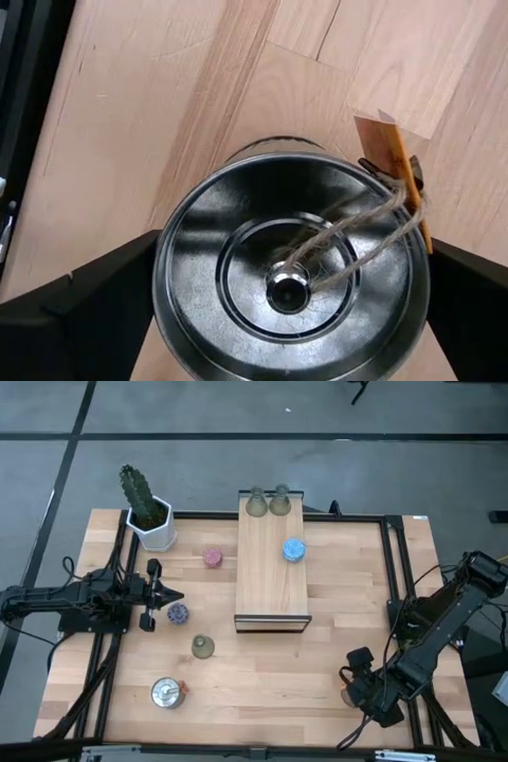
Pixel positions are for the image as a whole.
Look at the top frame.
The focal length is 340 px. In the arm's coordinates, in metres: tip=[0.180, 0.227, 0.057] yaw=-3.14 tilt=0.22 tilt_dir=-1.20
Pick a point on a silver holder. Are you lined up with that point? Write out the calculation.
Silver holder: pixel (289, 260)
Spot straight below the gripper: (290, 248)
Gap right in the image: about -0.001 m
Gap up in the image: about 0.005 m (measured parallel to the ground, though from here the point appears below the landing spot)
Image right, in the arm's axes = (cos(yaw), sin(yaw)) = (cos(-3.14), sin(-3.14)) = (-1.000, -0.002)
Image up, in the arm's axes = (-sin(yaw), cos(yaw)) = (0.002, -1.000)
Move = gap right * image right + gap up * image up = -0.001 * (-1.000, -0.002) + 0.005 * (0.002, -1.000) = (0.001, -0.005) m
Target = tip + move = (0.180, 0.227) + (0.001, -0.005) = (0.181, 0.222) m
Distance to move = sqrt(0.001^2 + (-0.005)^2) = 0.005 m
Lined up (within 0.02 m)? 0.005 < 0.02, so yes
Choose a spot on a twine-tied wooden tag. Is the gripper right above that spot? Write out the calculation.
Twine-tied wooden tag: pixel (393, 168)
Spot straight below the gripper: (290, 248)
Gap right in the image: about 0.030 m
Gap up in the image: about 0.026 m
Image right, in the arm's axes = (cos(yaw), sin(yaw)) = (cos(-3.14), sin(-3.14)) = (-1.000, -0.002)
Image up, in the arm's axes = (-sin(yaw), cos(yaw)) = (0.002, -1.000)
Move = gap right * image right + gap up * image up = 0.030 * (-1.000, -0.002) + 0.026 * (0.002, -1.000) = (-0.030, -0.026) m
Target = tip + move = (0.180, 0.227) + (-0.030, -0.026) = (0.150, 0.201) m
Distance to move = sqrt((-0.030)^2 + (-0.026)^2) = 0.040 m
Lined up (within 0.02 m)? 0.040 >= 0.02, so no
